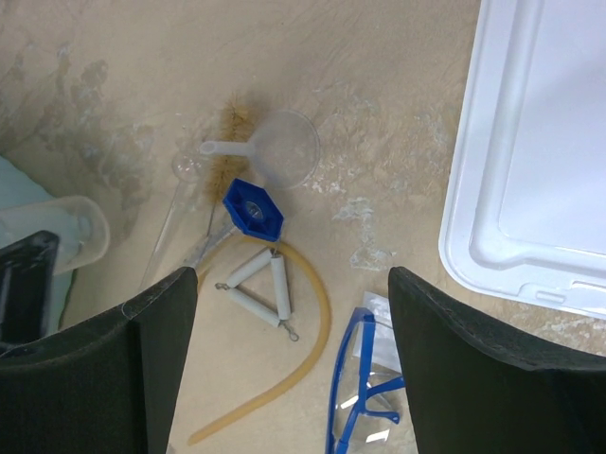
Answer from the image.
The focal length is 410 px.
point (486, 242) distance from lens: 27cm
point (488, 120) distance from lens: 26cm
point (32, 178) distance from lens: 46cm
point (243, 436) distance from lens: 39cm
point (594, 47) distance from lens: 23cm
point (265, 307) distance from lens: 35cm
